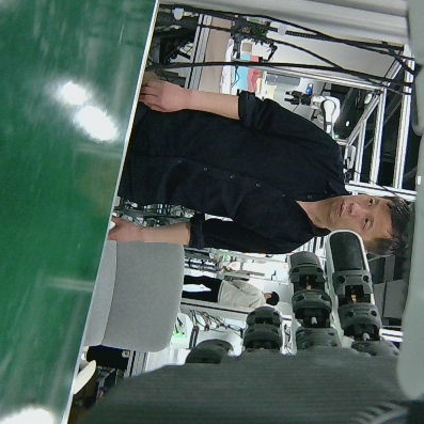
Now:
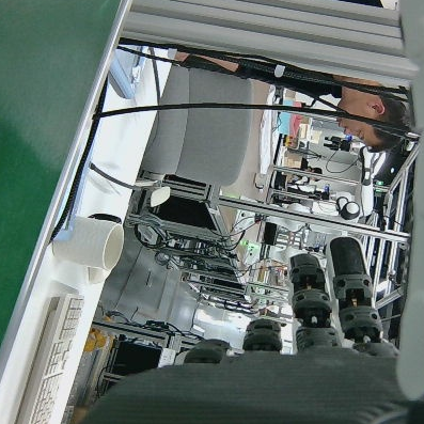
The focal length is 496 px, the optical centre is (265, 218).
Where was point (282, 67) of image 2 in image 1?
[282, 26]
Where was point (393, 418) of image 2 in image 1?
on the gripper
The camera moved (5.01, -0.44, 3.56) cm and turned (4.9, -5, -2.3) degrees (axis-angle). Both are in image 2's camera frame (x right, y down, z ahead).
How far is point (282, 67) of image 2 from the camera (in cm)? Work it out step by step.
Same point in image 1: (282, 26)
Lens distortion: small
With the camera's turn undone = (282, 26) rotated by (-4.9, 5, 2.3) degrees = (331, 74)
Parallax in x = 331 - 282 = 49 px
Pixels from centre = 331 - 265 = 66 px
Depth = (focal length · move right - pixels from centre · move ahead) / parallax = (496 · 5.01 - 66 · 3.56) / 49 = (2484.96 - 234.96) / 49 = 2250 / 49 = 45.9 cm
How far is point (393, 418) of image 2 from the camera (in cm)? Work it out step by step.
Same point in image 1: it moves with the camera, so can't triangulate
Depth ≈ 7.8 cm
